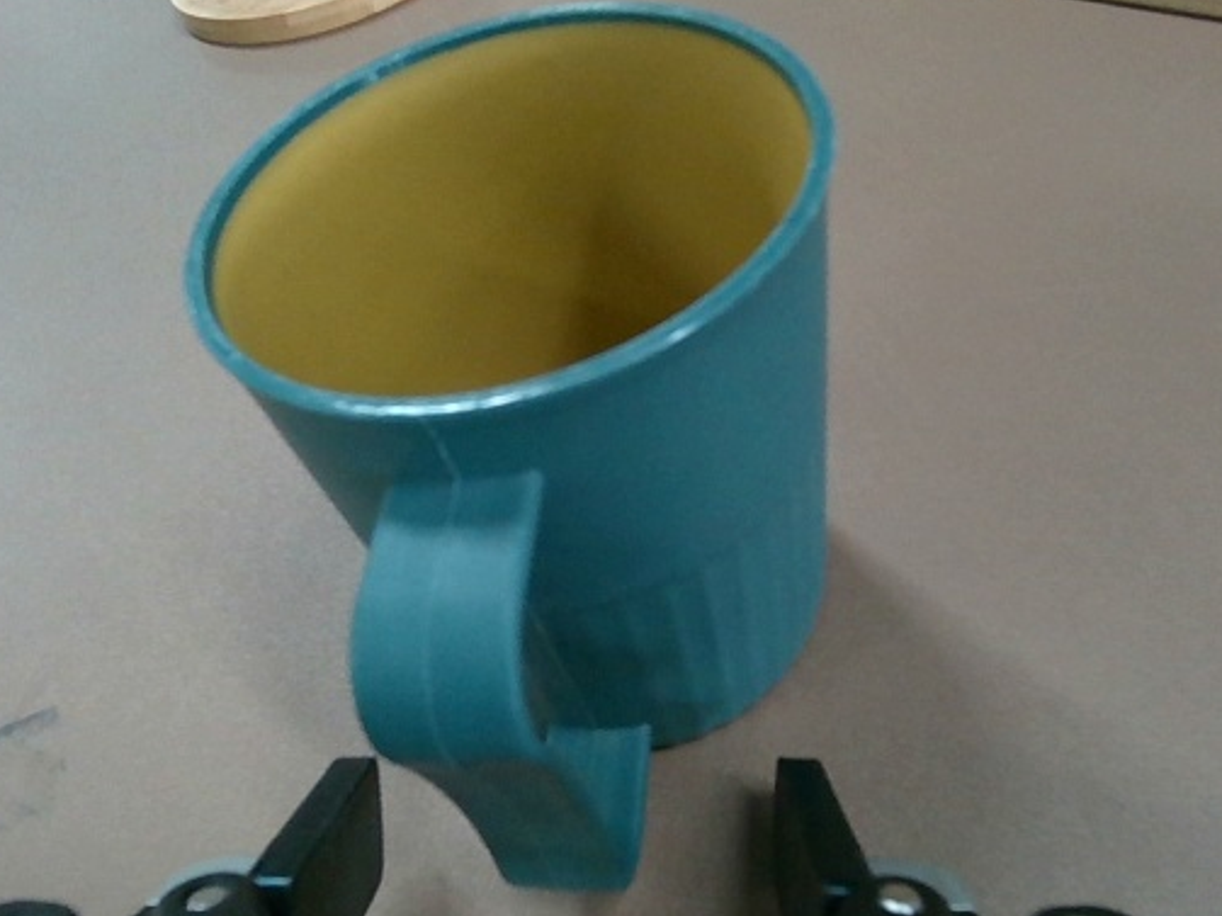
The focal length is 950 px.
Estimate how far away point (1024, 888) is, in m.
0.146
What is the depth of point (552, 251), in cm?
17.0
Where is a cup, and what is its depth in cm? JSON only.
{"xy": [579, 370], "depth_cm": 9.3}
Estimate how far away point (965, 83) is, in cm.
28.6
